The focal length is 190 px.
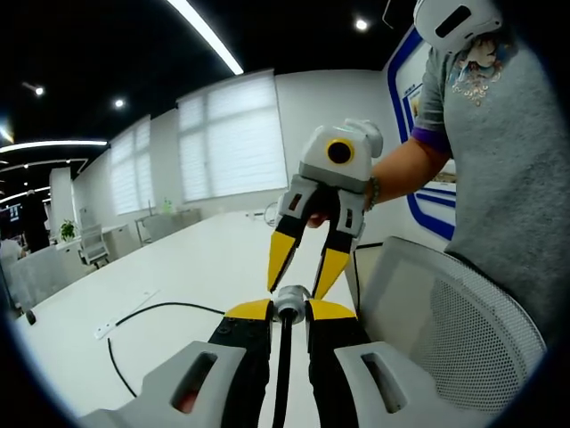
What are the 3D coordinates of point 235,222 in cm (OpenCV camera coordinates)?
(-42.8, 5.6, 151.3)

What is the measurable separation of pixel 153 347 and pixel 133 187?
432.9 centimetres

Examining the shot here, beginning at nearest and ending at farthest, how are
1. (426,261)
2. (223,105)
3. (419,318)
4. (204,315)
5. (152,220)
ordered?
(419,318), (426,261), (204,315), (152,220), (223,105)

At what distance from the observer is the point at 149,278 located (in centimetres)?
55.7

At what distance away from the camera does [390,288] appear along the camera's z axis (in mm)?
284

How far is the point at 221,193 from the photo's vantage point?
9.084ft

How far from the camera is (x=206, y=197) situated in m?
2.819

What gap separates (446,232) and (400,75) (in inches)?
77.87

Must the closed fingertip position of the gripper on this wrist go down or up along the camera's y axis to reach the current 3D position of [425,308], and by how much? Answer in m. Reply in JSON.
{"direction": "down", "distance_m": 0.075}

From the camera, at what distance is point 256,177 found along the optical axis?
8.699 feet

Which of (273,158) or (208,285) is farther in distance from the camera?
(273,158)

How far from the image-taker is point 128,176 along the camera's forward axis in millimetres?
3087

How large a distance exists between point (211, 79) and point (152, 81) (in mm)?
1210

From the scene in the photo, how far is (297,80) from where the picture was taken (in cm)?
230.7

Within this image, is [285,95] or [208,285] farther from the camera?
[285,95]

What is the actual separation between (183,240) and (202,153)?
2101mm

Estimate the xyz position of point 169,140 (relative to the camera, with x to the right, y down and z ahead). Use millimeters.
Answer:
(-2177, -1388, 2785)

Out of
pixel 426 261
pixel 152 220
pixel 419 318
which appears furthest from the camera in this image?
pixel 152 220

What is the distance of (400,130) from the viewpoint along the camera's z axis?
2108 mm

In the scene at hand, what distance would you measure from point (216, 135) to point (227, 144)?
26.6 centimetres

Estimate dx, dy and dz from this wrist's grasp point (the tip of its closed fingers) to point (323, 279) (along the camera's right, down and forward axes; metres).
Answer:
(0.025, -0.009, 0.025)

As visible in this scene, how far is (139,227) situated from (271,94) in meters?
3.392

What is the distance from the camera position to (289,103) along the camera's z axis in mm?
2397

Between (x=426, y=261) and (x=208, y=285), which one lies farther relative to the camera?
(x=208, y=285)

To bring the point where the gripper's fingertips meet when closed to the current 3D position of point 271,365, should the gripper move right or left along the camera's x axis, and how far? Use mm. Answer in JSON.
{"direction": "left", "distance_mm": 30}

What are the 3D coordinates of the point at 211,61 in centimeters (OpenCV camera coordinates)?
(-119.5, -241.4, 204.1)

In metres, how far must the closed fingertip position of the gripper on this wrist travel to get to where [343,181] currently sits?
0.140
